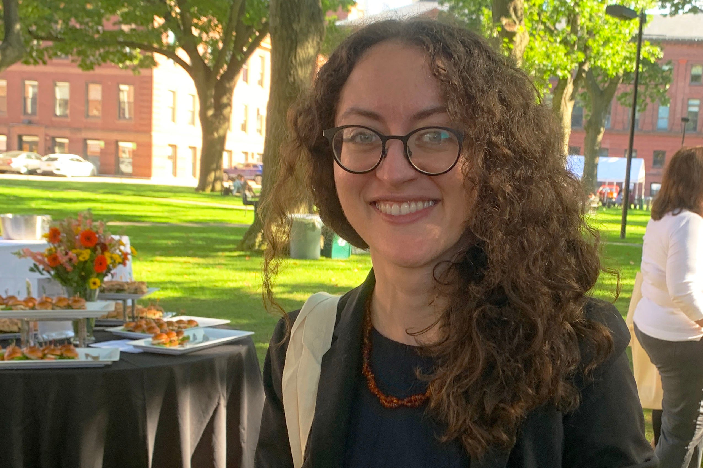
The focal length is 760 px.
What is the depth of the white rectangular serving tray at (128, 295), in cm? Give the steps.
Opposite edges: (98, 295), (158, 290)
Physical size ~ 36.3 cm
Apparent size = sqrt((158 - 98)**2 + (295 - 290)**2) = 60 px
Distance from the camera = focal length * physical size / apparent size = 760 * 36.3 / 60 = 459.8 cm
